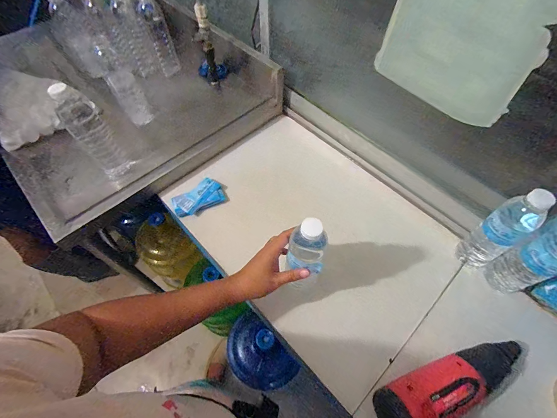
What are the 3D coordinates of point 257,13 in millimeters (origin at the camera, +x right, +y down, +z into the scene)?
(-52, -481, 693)

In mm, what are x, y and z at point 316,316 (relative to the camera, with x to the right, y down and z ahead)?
(73, 204, 532)

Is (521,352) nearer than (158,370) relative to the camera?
Yes

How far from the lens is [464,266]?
1.917 ft

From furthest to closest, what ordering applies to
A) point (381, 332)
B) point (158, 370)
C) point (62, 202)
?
point (158, 370), point (62, 202), point (381, 332)

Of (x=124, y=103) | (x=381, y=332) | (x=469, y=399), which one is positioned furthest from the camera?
(x=124, y=103)

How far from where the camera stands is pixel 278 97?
76.7 centimetres

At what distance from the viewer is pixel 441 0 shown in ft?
1.372

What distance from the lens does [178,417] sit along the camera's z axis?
0.796ft

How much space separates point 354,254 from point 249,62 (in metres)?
0.607

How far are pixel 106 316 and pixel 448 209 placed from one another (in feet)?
2.094

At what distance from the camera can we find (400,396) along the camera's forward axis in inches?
15.78

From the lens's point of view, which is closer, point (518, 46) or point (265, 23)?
point (518, 46)

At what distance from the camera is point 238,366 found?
2.941ft

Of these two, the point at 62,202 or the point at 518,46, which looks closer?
the point at 518,46

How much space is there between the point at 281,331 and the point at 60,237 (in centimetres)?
46.5

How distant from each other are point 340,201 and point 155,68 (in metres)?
0.651

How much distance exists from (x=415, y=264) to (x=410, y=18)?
1.458ft

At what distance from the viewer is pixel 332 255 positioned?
611 mm

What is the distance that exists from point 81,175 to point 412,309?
74.2 cm

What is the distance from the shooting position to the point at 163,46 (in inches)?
31.01

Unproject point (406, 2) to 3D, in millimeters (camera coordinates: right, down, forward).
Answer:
(202, -326, 444)

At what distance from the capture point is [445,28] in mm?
436
